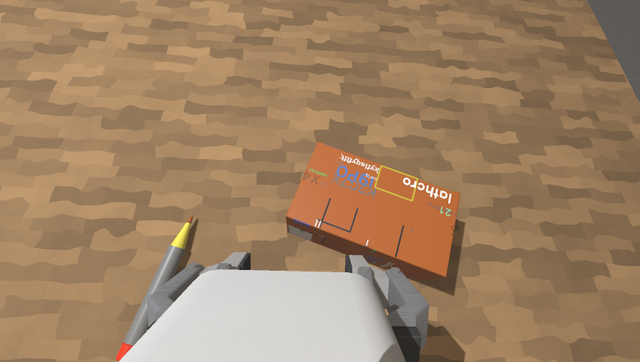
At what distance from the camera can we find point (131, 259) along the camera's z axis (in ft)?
0.978

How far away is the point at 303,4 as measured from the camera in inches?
18.58

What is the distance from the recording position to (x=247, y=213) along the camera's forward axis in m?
0.328

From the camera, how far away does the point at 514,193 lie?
368 mm

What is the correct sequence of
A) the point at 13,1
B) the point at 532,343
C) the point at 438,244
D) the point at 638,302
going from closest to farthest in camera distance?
1. the point at 438,244
2. the point at 532,343
3. the point at 638,302
4. the point at 13,1

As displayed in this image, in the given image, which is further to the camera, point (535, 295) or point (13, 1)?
point (13, 1)

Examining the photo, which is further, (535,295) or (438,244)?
(535,295)

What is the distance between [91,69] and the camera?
0.386 m

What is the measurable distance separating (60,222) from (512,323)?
1.680ft

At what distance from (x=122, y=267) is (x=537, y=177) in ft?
1.719

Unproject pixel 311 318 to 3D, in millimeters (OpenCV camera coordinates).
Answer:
(-2, 33, 66)

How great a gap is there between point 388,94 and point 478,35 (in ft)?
0.726

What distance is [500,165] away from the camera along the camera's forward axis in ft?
1.256

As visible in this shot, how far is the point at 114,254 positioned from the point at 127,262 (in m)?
0.018

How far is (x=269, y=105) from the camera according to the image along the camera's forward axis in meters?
0.388

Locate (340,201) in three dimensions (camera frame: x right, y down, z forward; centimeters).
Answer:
(1.9, 2.0, 26.6)

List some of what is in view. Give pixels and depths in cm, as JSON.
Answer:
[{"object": "marker", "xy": [158, 280], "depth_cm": 27.7}, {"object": "box", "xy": [375, 213], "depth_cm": 26.5}]

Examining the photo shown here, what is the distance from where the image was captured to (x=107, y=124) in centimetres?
35.6
